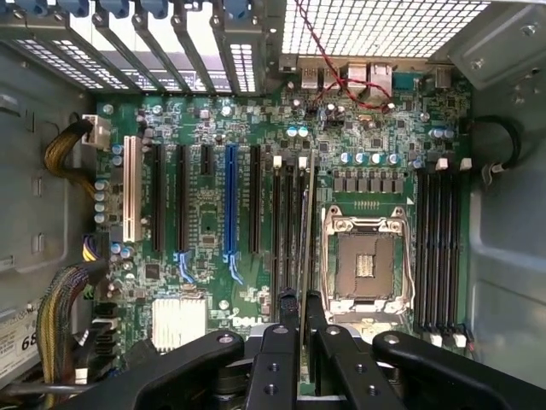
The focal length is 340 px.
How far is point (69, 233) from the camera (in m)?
0.258
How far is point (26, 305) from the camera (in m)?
0.214
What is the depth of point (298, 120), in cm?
28.6
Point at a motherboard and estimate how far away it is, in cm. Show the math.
Position in the image: (209, 181)
Edge pixels: (95, 217), (468, 207)
Span in the image = sqrt((468 - 95)**2 + (217 - 207)**2) = 373 px
Physical span ~ 31.6 cm
Distance from the camera = focal length * physical span / span in the image = 340 * 31.6 / 373 = 28.8 cm
